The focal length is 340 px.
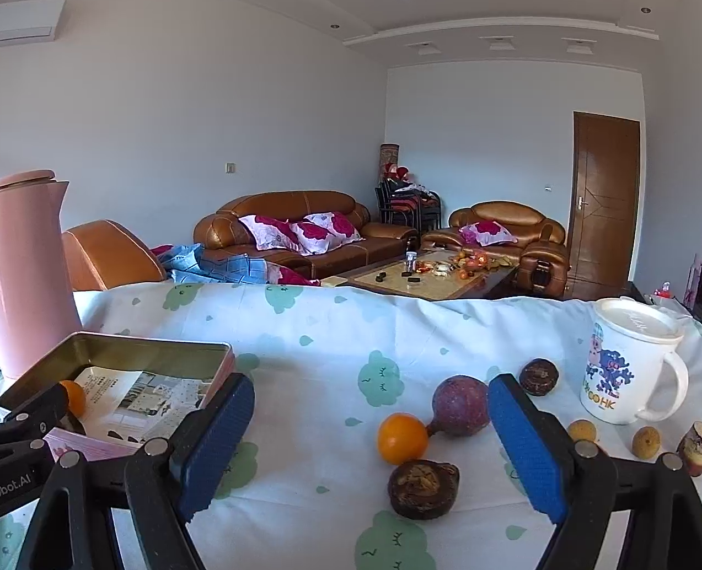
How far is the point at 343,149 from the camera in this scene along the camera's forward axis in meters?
3.886

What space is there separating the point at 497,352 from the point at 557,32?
12.718ft

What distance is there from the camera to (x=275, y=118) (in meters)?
3.022

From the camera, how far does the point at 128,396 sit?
0.861 feet

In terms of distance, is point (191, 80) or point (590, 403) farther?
point (191, 80)

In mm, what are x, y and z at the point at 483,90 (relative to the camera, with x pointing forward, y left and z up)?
(3637, -1692, 2542)

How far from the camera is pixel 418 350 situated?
0.335 m

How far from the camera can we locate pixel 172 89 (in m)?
2.109

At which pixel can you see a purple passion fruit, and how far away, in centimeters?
[460,406], 22.4 centimeters

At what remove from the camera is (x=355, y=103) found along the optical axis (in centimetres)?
392.4

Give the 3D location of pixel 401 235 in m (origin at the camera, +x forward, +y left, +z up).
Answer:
(3.471, -0.518, 0.511)

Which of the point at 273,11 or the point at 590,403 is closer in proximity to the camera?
the point at 590,403

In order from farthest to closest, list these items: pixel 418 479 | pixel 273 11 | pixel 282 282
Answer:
1. pixel 273 11
2. pixel 282 282
3. pixel 418 479

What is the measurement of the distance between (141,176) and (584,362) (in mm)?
2726

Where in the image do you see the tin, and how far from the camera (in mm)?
[144, 352], 294 mm

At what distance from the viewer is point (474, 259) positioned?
6.586 feet

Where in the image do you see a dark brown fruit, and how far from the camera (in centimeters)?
(422, 488), 16.8 centimeters

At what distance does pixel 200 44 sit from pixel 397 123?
301.8 centimetres

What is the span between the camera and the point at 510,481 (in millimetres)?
187

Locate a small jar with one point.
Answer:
[700,446]

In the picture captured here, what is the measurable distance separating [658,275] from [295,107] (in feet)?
13.440

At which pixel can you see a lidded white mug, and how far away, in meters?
(628, 367), 0.207 meters
